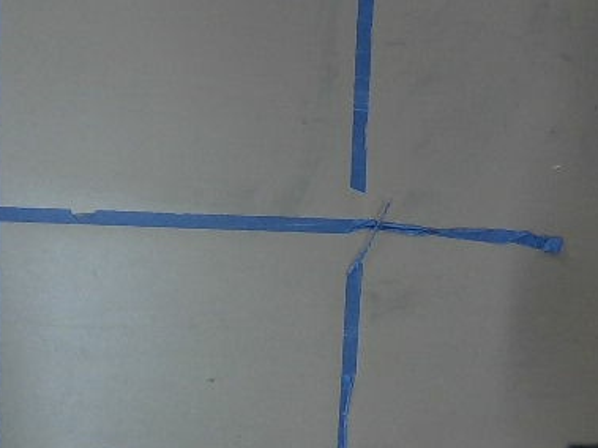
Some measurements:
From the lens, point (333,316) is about 493 mm away.
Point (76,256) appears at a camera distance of 487 mm.
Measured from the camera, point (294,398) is 499 mm away.
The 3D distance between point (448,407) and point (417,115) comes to 197 mm.
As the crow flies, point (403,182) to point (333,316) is 100 mm.
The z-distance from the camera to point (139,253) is 487 mm.
